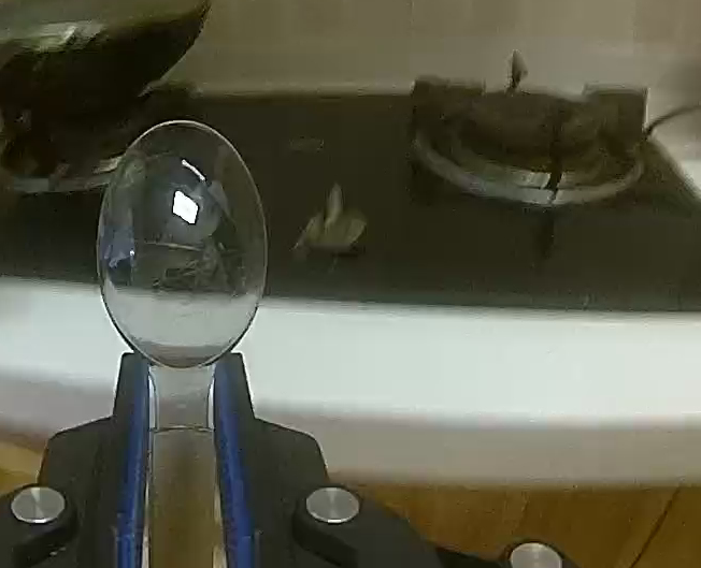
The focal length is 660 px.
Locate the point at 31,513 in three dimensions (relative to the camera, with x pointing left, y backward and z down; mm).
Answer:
(38, -72, 30)

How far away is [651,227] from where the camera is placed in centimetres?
47.6

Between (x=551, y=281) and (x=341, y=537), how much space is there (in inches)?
14.61

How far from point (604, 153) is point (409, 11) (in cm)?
35.3

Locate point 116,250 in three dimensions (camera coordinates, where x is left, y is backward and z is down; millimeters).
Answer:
(47, -126, -6)

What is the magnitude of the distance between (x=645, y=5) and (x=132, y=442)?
0.87 metres

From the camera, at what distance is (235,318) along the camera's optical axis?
129 mm

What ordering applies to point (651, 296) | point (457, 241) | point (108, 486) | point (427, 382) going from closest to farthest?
point (108, 486) < point (427, 382) < point (651, 296) < point (457, 241)

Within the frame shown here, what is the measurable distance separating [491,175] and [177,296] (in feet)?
1.46

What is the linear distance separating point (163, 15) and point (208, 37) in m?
0.34

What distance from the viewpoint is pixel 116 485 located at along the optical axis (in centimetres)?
8.4

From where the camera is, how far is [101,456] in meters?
0.09

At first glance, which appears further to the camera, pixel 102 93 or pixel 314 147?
pixel 314 147

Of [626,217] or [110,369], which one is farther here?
[626,217]

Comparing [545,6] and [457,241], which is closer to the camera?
[457,241]

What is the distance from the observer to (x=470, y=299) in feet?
1.33

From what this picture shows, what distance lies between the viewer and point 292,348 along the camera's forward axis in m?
0.37

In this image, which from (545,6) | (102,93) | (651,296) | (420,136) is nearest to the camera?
(651,296)

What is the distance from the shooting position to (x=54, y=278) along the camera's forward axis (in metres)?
0.42

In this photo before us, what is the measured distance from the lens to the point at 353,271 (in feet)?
1.42

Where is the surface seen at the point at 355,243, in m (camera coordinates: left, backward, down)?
(-0.003, -0.454, -0.028)

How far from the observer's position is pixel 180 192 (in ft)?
0.43

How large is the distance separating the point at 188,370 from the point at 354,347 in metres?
0.26
